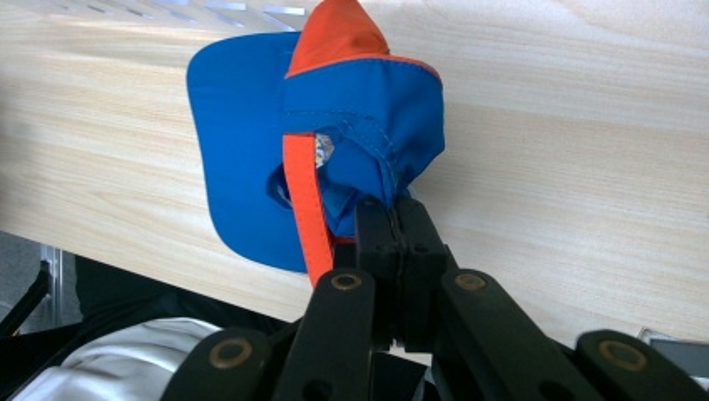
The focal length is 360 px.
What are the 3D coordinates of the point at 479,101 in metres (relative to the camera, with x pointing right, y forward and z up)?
(0.079, 0.228, 0.063)

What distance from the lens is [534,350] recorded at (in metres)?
0.055

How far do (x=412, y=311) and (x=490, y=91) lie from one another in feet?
0.610

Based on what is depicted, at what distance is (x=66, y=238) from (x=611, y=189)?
0.475 metres

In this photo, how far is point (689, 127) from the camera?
19.8 centimetres

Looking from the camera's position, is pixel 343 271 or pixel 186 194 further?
pixel 186 194

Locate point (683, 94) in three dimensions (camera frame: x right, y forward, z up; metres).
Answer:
(0.180, 0.197, 0.059)

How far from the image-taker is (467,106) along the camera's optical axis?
9.09 inches

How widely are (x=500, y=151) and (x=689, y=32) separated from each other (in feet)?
0.360

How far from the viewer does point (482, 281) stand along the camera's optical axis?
0.074 m

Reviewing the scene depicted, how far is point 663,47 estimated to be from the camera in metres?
0.196

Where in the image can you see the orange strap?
(305, 201)

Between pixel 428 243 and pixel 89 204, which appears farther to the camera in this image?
pixel 89 204

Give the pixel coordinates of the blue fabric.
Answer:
(368, 126)

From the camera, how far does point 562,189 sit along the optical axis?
22.1 cm

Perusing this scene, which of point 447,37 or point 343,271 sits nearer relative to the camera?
point 343,271

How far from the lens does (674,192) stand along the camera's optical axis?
204 millimetres

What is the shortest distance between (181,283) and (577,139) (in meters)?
0.333

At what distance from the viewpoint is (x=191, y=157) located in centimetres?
30.4
